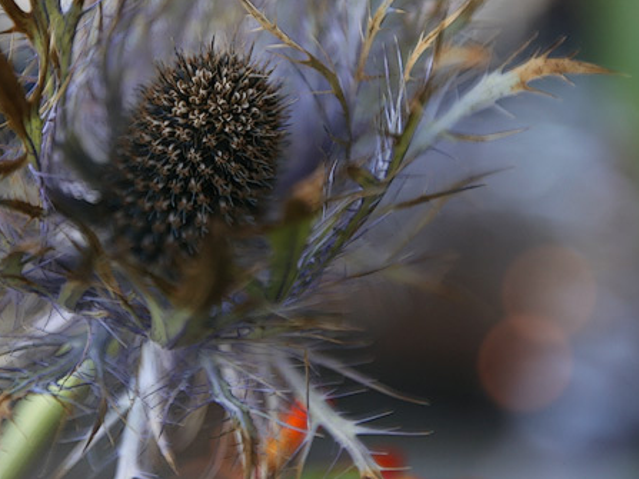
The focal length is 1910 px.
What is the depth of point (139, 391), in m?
0.27
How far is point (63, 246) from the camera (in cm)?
28.0
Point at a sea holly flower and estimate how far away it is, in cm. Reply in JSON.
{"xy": [207, 126], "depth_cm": 27.9}
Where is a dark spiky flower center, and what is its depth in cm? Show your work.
Position in the image: (195, 153)
Edges: (140, 259), (246, 59)
Span in the image = √((246 − 140)² + (259 − 59)²) = 226 px
Actual span ≈ 3.3 cm
Distance from the camera = focal length × actual span / span in the image = 1910 × 3.3 / 226 = 27.9 cm
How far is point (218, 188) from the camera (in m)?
0.28
